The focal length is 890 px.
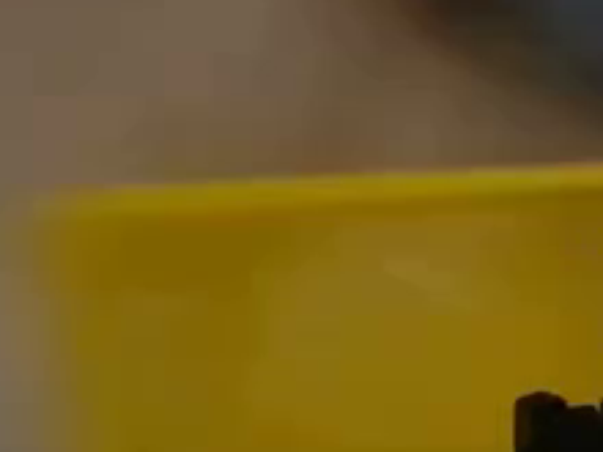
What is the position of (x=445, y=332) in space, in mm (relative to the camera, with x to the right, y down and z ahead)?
(40, 30, 247)

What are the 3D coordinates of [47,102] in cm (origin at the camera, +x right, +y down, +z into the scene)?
(-5.6, -2.8, 22.6)

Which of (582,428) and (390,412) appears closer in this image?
(582,428)

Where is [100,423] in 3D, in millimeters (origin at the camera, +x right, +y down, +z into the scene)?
(-48, 50, 236)

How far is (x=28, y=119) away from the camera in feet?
0.74

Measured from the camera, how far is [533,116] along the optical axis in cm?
24.4

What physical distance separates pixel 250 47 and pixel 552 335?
115mm

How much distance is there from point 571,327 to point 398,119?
80 mm

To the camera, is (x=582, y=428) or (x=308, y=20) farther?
(x=308, y=20)

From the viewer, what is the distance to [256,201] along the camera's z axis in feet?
0.77

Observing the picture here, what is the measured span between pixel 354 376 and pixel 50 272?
0.259 ft

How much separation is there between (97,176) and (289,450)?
0.09 m

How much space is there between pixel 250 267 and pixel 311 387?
1.44 inches

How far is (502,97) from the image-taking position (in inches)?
9.51

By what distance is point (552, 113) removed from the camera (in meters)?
0.24

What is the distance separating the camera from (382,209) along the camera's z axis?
0.785ft

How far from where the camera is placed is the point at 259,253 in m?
0.23

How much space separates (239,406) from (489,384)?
0.07 metres

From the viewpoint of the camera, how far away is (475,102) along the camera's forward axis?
0.24 meters

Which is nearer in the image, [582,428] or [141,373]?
[582,428]

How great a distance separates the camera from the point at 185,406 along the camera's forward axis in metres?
0.24
